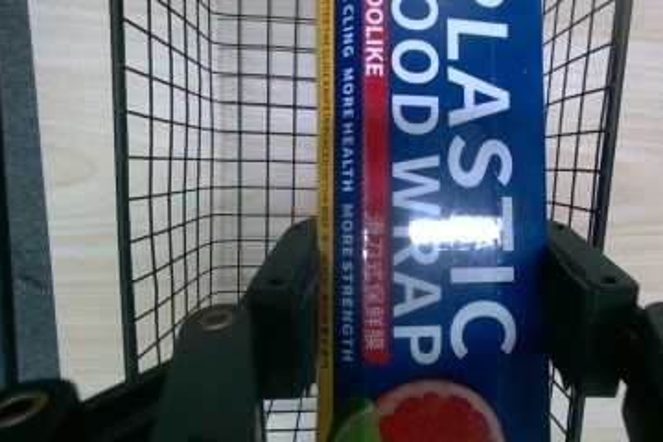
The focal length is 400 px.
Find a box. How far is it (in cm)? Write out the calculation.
Pixel: (433, 371)
Edges: (320, 220), (544, 219)
Size in the image = sqrt((544 - 320)**2 + (220 - 219)**2) = 224 px
Real size ~ 4.1 cm
Depth = focal length * real size / size in the image = 400 * 4.1 / 224 = 7.3 cm
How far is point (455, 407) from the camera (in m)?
0.068
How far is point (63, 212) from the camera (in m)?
0.186
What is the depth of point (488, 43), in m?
0.072
